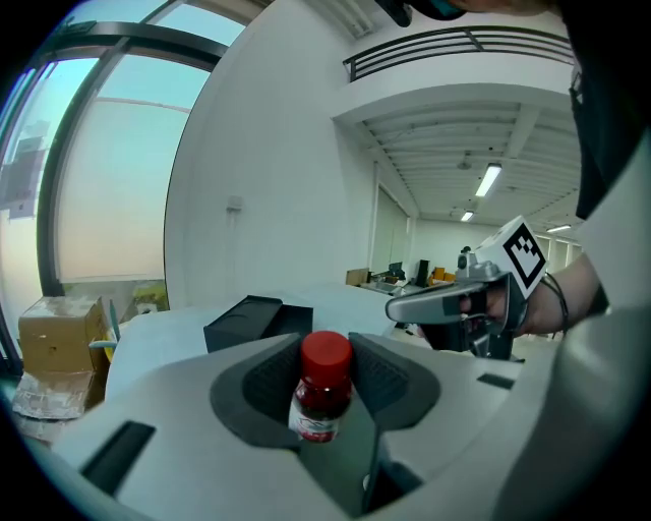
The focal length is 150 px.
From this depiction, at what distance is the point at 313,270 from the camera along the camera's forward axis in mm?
1408

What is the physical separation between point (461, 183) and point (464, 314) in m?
3.849

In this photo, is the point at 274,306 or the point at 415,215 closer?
the point at 274,306

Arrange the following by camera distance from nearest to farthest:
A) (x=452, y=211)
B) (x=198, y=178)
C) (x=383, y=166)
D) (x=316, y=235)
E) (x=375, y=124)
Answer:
(x=198, y=178)
(x=316, y=235)
(x=375, y=124)
(x=383, y=166)
(x=452, y=211)

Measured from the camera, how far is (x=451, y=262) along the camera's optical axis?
4203 mm

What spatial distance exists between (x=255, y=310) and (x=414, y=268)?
5.435 metres

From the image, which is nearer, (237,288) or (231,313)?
(231,313)

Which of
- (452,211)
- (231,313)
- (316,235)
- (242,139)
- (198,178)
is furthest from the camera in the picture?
(452,211)

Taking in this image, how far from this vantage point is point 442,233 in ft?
14.360

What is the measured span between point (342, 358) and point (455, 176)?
3645mm

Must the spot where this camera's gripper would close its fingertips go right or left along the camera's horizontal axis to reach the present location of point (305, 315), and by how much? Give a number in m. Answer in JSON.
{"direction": "left", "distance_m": 0.081}

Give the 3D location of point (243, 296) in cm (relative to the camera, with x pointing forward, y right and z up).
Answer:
(91.5, -53.6, -23.9)

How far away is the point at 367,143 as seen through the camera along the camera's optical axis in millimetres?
1739

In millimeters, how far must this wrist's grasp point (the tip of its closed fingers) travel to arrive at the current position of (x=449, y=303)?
115

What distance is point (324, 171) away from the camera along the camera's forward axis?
4.356 ft

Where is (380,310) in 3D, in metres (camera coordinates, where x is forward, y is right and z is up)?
(0.675, 0.256, -0.238)

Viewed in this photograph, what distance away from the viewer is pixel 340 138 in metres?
1.418

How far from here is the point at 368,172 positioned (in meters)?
2.003

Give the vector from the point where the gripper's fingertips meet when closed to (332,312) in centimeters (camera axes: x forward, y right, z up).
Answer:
(52.3, 1.8, -17.3)

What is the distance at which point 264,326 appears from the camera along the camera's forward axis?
36.5cm

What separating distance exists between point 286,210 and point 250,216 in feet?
0.928

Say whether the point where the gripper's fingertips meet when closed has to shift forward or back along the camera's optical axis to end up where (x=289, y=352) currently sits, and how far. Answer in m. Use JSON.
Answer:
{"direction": "back", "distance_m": 0.019}

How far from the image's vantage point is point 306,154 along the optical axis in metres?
1.128

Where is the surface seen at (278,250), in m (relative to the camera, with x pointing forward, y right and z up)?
(1.080, -0.346, 0.066)

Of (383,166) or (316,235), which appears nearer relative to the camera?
(316,235)

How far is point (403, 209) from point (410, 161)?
75.23 inches

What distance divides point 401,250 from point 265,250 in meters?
4.459
